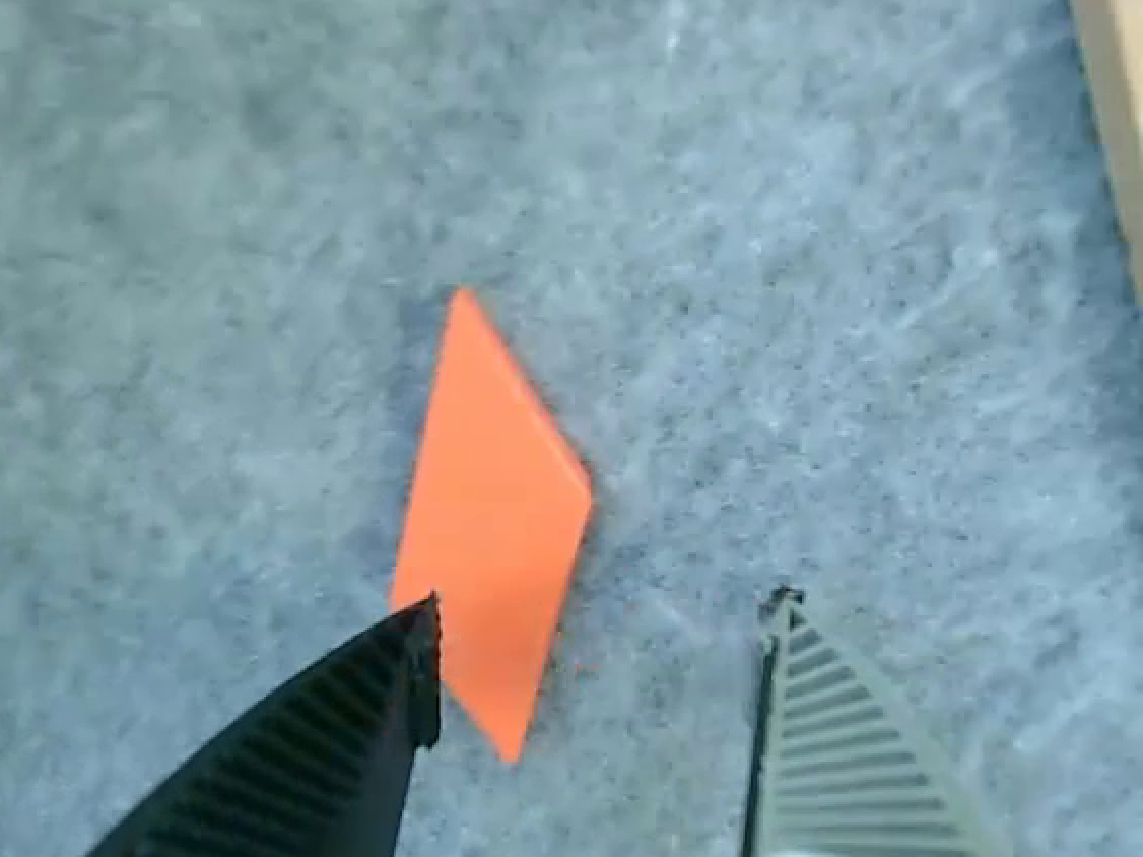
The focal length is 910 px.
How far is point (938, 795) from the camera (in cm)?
8.5
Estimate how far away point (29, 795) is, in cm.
16.5
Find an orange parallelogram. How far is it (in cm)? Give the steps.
Location: (494, 518)
Edges: (407, 509), (580, 544)
Apparent size = sqrt((580 - 407)**2 + (544 - 509)**2) = 177 px
True size ~ 2.5 cm
Distance = focal length * true size / apparent size = 910 * 2.5 / 177 = 12.9 cm
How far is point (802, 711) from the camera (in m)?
0.097
